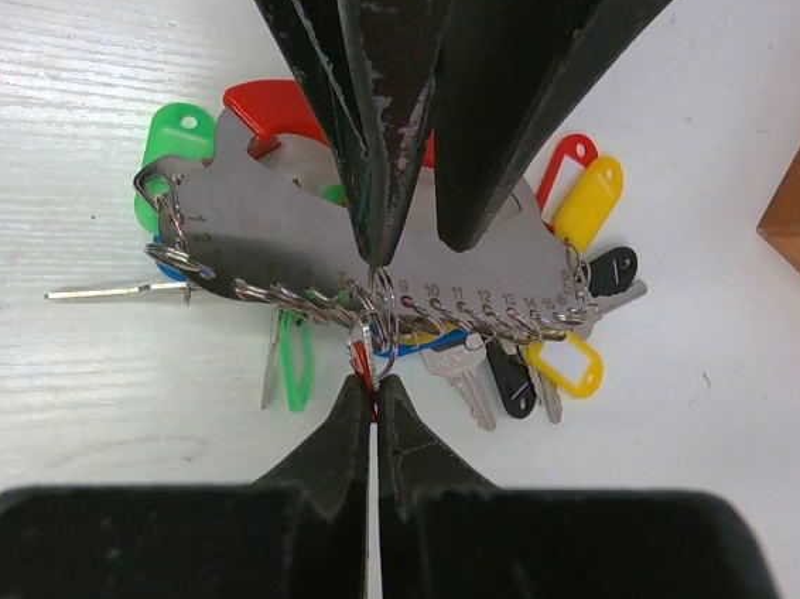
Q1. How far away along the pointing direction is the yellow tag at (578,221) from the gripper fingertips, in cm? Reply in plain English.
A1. For the fingertips to be even with the yellow tag at (578,221), the arm must advance 9.4 cm.

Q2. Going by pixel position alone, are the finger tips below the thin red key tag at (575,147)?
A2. Yes.

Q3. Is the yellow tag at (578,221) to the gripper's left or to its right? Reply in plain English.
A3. In the photo, the yellow tag at (578,221) is found to the right of the gripper.

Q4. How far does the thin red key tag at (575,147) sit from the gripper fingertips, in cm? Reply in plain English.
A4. From the fingertips, the distance to the thin red key tag at (575,147) comes to 14.6 cm.

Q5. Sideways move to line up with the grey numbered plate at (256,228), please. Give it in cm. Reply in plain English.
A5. I need to move sideways to line up with the grey numbered plate, and the move is 3.2 cm left.

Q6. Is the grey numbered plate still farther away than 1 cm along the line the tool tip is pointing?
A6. Yes.

